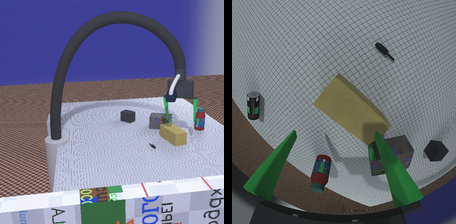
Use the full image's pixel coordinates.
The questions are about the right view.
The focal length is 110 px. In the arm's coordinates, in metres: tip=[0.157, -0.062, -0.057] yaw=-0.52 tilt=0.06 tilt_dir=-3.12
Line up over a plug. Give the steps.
Plug: at (383, 50)
Spot straight below the gripper: (337, 121)
Offset right in the image ≈ 0.070 m
Offset up in the image ≈ 0.109 m
Image right, in the arm's axes = (cos(yaw), sin(yaw)) = (cos(-0.52), sin(-0.52)) = (0.868, -0.497)
Image up, in the arm's axes = (-sin(yaw), cos(yaw)) = (0.497, 0.868)
Move = offset right · image right + offset up · image up = 0.070 · (0.868, -0.497) + 0.109 · (0.497, 0.868) = (0.115, 0.060) m
Goal = tip + move = (0.157, -0.062) + (0.115, 0.060) = (0.272, -0.002) m
Length of the move = √(0.115² + 0.060²) = 0.130 m
Lined up before moving (within 0.02 m)? 0.130 ≥ 0.02, so no
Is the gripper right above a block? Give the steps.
Block: at (435, 151)
Spot straight below the gripper: (337, 121)
Offset right in the image ≈ 0.254 m
Offset up in the image ≈ -0.096 m
Image right, in the arm's axes = (cos(yaw), sin(yaw)) = (cos(-0.52), sin(-0.52)) = (0.868, -0.497)
Image up, in the arm's axes = (-sin(yaw), cos(yaw)) = (0.497, 0.868)
Move = offset right · image right + offset up · image up = 0.254 · (0.868, -0.497) + (-0.096) · (0.497, 0.868) = (0.173, -0.210) m
Goal = tip + move = (0.157, -0.062) + (0.173, -0.210) = (0.330, -0.272) m
Length of the move = √(0.173² + (-0.210)²) = 0.272 m
Lined up (within 0.02 m)? 0.272 ≥ 0.02, so no
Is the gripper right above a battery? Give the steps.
Battery: at (253, 105)
Spot straight below the gripper: (337, 121)
Offset right in the image ≈ -0.192 m
Offset up in the image ≈ 0.015 m
Image right, in the arm's axes = (cos(yaw), sin(yaw)) = (cos(-0.52), sin(-0.52)) = (0.868, -0.497)
Image up, in the arm's axes = (-sin(yaw), cos(yaw)) = (0.497, 0.868)
Move = offset right · image right + offset up · image up = -0.192 · (0.868, -0.497) + 0.015 · (0.497, 0.868) = (-0.159, 0.108) m
Goal = tip + move = (0.157, -0.062) + (-0.159, 0.108) = (-0.002, 0.046) m
Length of the move = √((-0.159)² + 0.108²) = 0.192 m
Lined up (within 0.02 m)? 0.192 ≥ 0.02, so no
